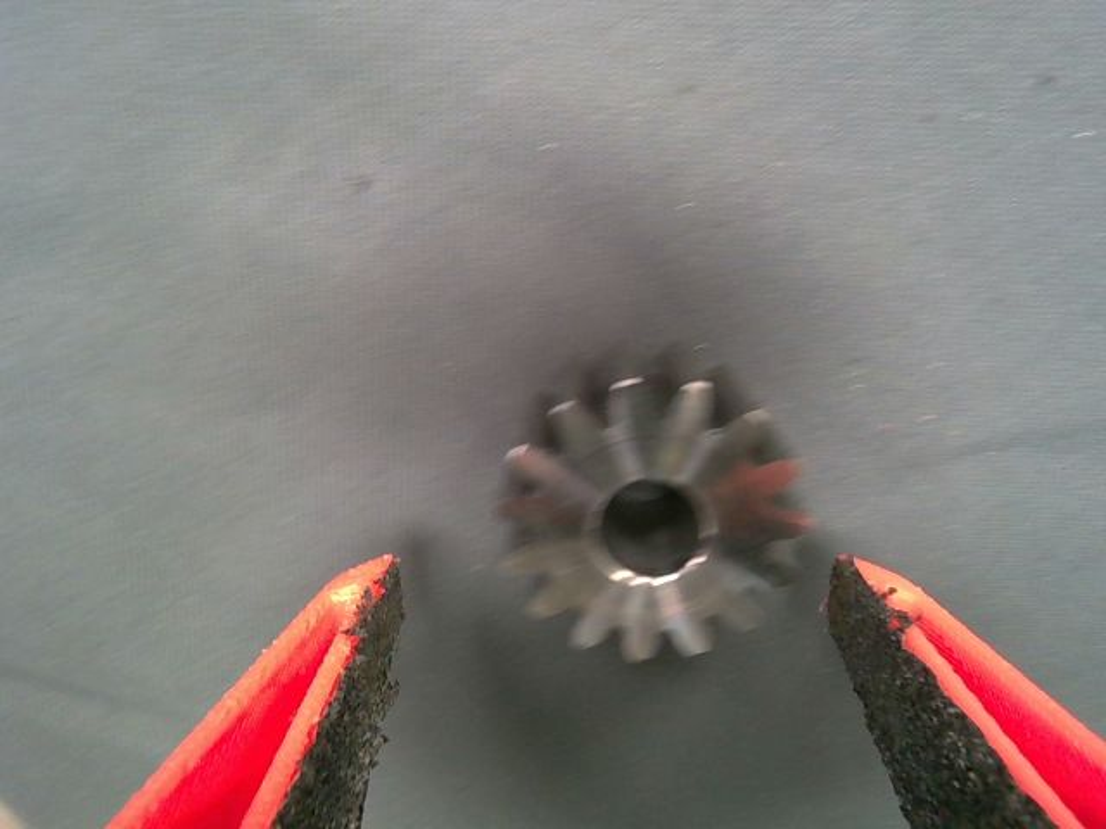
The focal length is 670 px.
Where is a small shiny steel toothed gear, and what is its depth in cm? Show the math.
Location: (674, 470)
Endpoints: (508, 518), (809, 518)
Apparent span = 809 − 508 = 301 px
Actual span ≈ 4.0 cm
Distance = focal length × actual span ÷ apparent span = 670 × 4.0 ÷ 301 = 8.9 cm
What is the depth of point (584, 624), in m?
0.093
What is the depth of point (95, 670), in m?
0.130
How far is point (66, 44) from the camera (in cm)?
9.5
